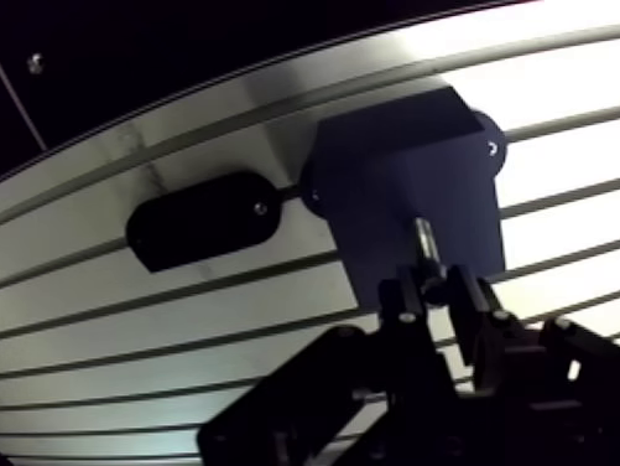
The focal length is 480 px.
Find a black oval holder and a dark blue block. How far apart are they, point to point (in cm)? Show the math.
Black oval holder: pixel (198, 221), depth ≈ 27.2 cm
Dark blue block: pixel (384, 161), depth ≈ 19.0 cm
Difference in the image plane ≈ 10.5 cm
Depth difference = 27.2 − 19.0 = 8.2 cm
Total distance = √(difference in the image plane² + depth difference²) = √(10.5² + 8.2²) = 13.3 cm
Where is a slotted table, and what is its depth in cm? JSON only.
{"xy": [568, 110], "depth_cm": 24.6}
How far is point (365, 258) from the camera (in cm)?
21.5
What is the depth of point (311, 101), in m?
0.249
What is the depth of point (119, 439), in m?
0.427
